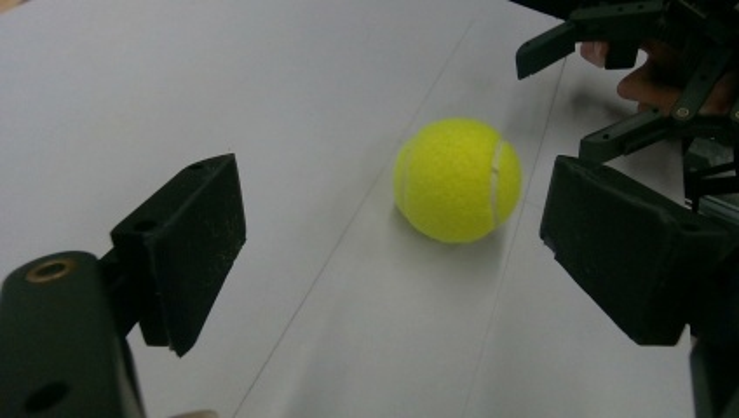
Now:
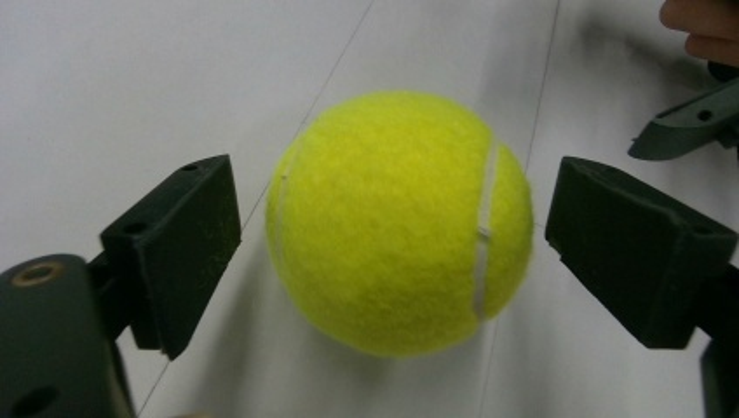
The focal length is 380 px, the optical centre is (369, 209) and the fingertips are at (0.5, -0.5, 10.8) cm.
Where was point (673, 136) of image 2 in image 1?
[594, 149]
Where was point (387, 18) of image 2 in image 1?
[447, 87]
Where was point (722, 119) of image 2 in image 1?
[615, 137]
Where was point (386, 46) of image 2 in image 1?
[446, 103]
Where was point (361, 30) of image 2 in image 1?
[431, 94]
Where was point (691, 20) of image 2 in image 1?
[635, 93]
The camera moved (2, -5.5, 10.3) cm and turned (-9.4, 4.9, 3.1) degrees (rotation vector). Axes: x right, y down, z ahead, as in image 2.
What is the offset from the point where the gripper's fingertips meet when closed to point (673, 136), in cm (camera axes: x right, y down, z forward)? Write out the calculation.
Same point in image 1: (594, 149)
Lens distortion: small
Without the rotation = (594, 149) rotated by (9.4, -4.9, -3.1) degrees = (555, 76)
Shift in x = 555 - 673 = -118 px
Pixels from centre = 555 - 369 = 186 px
Depth = (focal length * move right - pixels from centre * move ahead) / shift = (380 * 2 - 186 * 10.3) / (-118) = (760 - 1915.8) / (-118) = -1155.8 / (-118) = 9.8 cm
Right of the camera = (x - centre x) * depth / focal length = (673 - 369) * 9.8 / 380 = 7.8 cm
Down from the camera = (y - centre y) * depth / focal length = (136 - 209) * 9.8 / 380 = -1.9 cm
From the fingertips = (right, down, depth) - fingertips = (7.8, -1.9, 9.8) - (0.5, -0.5, 10.8) = (7.3, -1.4, -1.0) cm
Between the fingers? no
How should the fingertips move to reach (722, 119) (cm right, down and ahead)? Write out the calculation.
Same point in image 1: (615, 137)
Lens distortion: small
Without the rotation = (615, 137) rotated by (9.4, -4.9, -3.1) degrees = (576, 63)
Shift in x = 576 - 722 = -146 px
Pixels from centre = 576 - 369 = 207 px
Depth = (focal length * move right - pixels from centre * move ahead) / shift = (380 * 2 - 207 * 10.3) / (-146) = (760 - 2132.1) / (-146) = -1372.1 / (-146) = 9.4 cm
Right of the camera = (x - centre x) * depth / focal length = (722 - 369) * 9.4 / 380 = 8.7 cm
Down from the camera = (y - centre y) * depth / focal length = (119 - 209) * 9.4 / 380 = -2.2 cm
From the fingertips = (right, down, depth) - fingertips = (8.7, -2.2, 9.4) - (0.5, -0.5, 10.8) = (8.2, -1.7, -1.4) cm
Between the fingers? no
